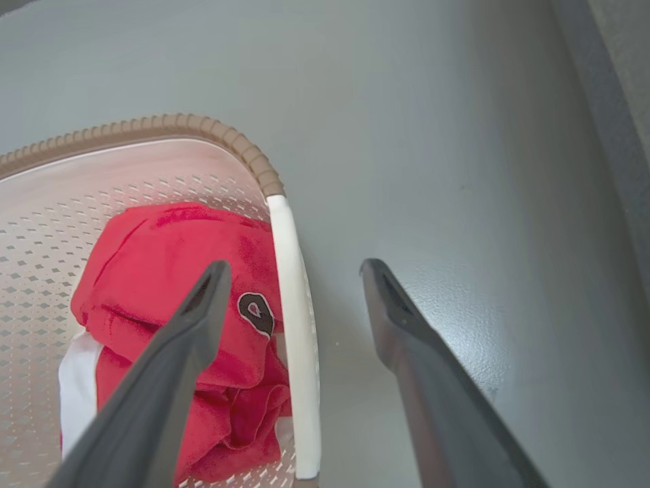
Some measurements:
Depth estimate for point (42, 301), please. ~25.8 centimetres
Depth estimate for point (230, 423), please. ~19.2 centimetres
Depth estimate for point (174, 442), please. ~6.3 centimetres
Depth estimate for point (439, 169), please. ~27.7 centimetres
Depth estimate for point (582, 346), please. ~23.5 centimetres
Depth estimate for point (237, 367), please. ~18.7 centimetres
